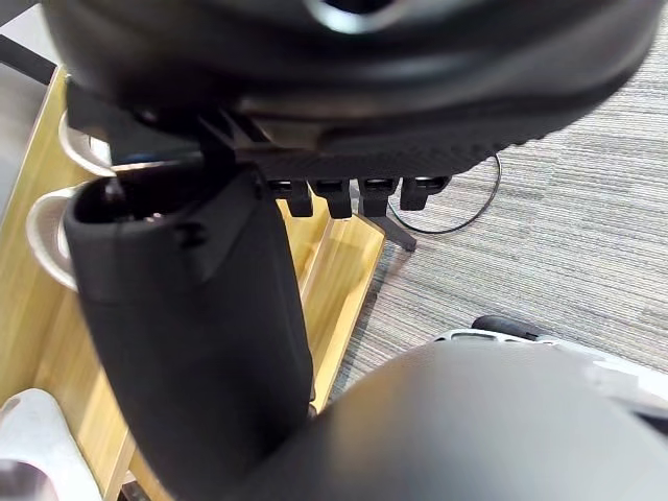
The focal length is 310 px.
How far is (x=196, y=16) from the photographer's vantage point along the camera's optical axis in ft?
0.126

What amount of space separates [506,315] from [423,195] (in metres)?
0.521

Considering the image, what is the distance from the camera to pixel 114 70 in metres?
0.044

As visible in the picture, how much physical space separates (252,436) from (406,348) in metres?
0.592

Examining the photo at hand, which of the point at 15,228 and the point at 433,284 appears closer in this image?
the point at 15,228

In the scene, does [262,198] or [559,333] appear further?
[559,333]

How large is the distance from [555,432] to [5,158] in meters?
0.496

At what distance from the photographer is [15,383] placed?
1.197ft

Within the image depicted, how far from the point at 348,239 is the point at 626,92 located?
1.726 feet

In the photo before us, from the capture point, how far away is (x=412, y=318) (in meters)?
0.617

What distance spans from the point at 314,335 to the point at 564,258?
440mm

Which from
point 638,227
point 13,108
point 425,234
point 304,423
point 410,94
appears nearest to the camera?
point 410,94

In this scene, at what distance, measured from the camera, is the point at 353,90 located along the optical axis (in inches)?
1.84

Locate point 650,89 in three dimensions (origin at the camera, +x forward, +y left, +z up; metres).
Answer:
(0.498, -0.505, 0.269)

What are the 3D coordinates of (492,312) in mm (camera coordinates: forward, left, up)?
(551, -265, -101)

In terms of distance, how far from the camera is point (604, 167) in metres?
0.511

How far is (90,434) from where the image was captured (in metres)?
0.305

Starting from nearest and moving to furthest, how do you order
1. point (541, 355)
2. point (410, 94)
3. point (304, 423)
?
1. point (410, 94)
2. point (304, 423)
3. point (541, 355)

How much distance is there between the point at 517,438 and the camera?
0.076m

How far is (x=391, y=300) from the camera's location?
646 millimetres

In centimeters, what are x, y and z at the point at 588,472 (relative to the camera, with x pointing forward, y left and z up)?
(6.9, -5.5, -4.9)

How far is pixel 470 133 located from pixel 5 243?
46.3cm

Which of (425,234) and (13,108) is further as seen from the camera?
(425,234)
